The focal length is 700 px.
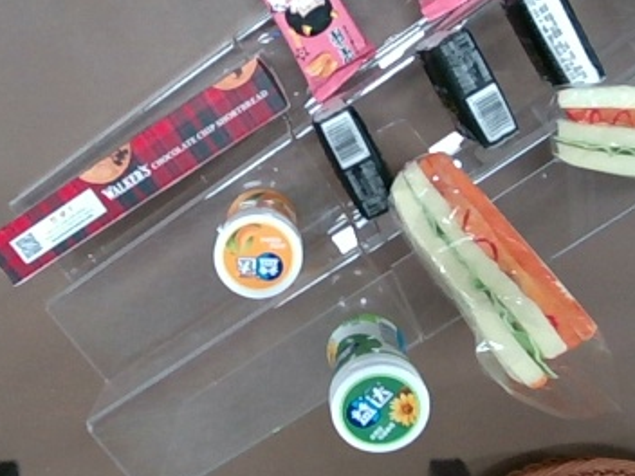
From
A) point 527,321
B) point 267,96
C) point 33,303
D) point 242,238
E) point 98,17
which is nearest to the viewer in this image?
point 527,321

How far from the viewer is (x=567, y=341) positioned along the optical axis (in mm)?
366

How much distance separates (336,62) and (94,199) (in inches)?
7.80

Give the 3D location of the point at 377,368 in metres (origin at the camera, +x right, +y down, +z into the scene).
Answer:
(0.032, 0.071, 0.384)

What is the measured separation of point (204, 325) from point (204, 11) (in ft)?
0.875

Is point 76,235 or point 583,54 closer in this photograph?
point 583,54

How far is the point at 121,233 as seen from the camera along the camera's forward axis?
1.924 feet

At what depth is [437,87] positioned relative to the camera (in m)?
0.455

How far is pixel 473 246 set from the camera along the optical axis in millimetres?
396

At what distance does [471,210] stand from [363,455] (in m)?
0.347

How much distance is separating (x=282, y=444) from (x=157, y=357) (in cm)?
14.5

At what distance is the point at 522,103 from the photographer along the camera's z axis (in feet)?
1.754

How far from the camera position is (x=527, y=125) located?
1.509ft

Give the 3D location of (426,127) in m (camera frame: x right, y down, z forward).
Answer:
(0.088, -0.090, 0.570)

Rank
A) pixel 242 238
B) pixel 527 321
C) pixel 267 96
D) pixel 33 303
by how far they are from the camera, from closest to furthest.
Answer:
pixel 527 321, pixel 242 238, pixel 267 96, pixel 33 303

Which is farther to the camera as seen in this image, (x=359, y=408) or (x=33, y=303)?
(x=33, y=303)

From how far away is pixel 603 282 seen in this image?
2.043ft

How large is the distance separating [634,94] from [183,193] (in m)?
0.341

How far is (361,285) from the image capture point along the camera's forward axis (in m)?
0.553

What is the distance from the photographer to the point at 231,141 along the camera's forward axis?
1.546ft

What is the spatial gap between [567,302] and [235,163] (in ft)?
0.950

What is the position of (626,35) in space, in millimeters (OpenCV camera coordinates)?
(245, -162, 563)

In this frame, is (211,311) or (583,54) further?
(211,311)
